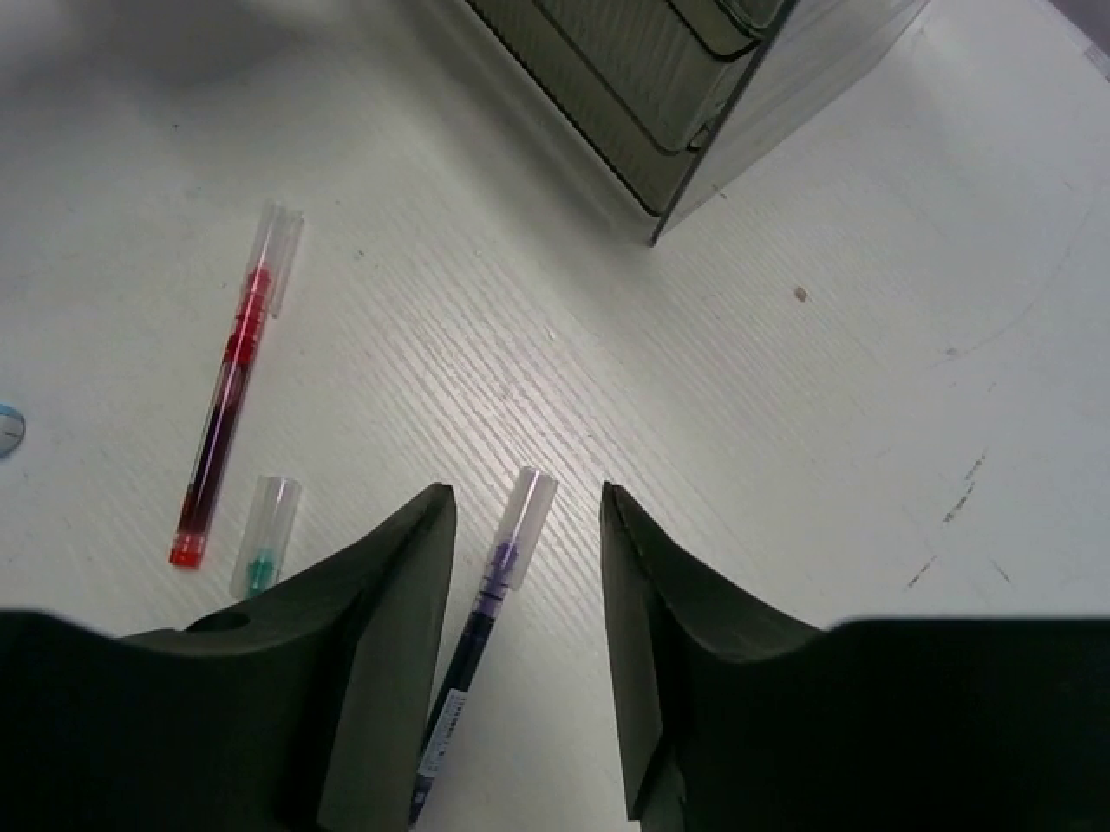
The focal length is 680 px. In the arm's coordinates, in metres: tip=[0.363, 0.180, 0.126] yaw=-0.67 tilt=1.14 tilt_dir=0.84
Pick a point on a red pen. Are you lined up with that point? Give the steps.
Red pen: at (226, 408)
Spot straight below the gripper: (498, 541)
Offset right in the image ≈ -0.101 m
Offset up in the image ≈ 0.045 m
Image right, in the arm's axes = (cos(yaw), sin(yaw)) = (cos(-0.67), sin(-0.67)) = (0.784, -0.621)
Image up, in the arm's axes = (-sin(yaw), cos(yaw)) = (0.621, 0.784)
Move = offset right × image right + offset up × image up = -0.101 × (0.784, -0.621) + 0.045 × (0.621, 0.784) = (-0.051, 0.098) m
New position = tip + move = (0.363, 0.180) + (-0.051, 0.098) = (0.312, 0.278) m
Length of the move = √((-0.051)² + 0.098²) = 0.110 m
Lined up (within 0.02 m)? 0.110 ≥ 0.02, so no
